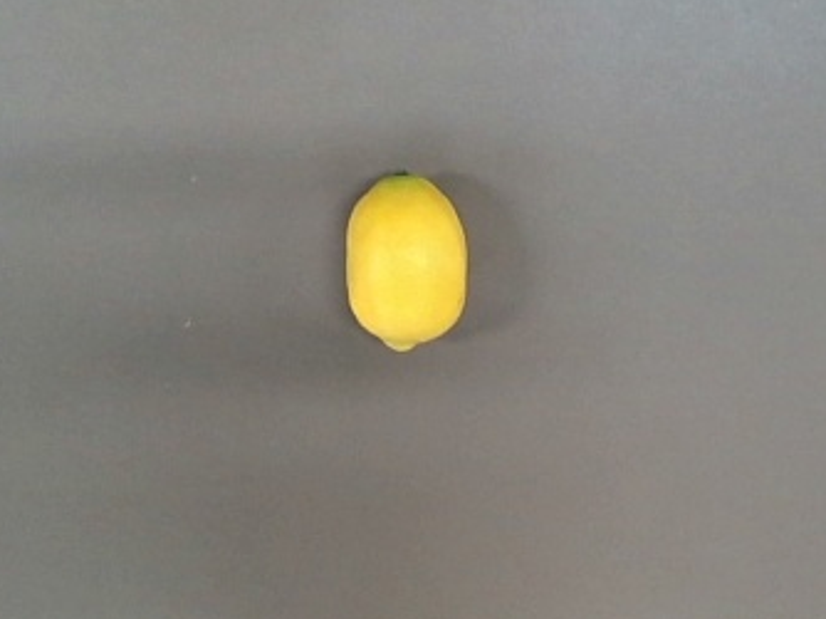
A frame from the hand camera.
<question>What is the distance between the camera and the lemon, in cm? Tell me briefly.</question>
<answer>The distance from the camera to the lemon is 47.5 cm.</answer>
<question>The length of the lemon is what, in cm? Tell me briefly.</question>
<answer>A ruler laid along the lemon would read about 9.1 cm.</answer>
<question>Looking at the picture, what's the actual width of the lemon, in cm? Tell me briefly.</question>
<answer>The lemon is approximately 6.0 cm in width.</answer>
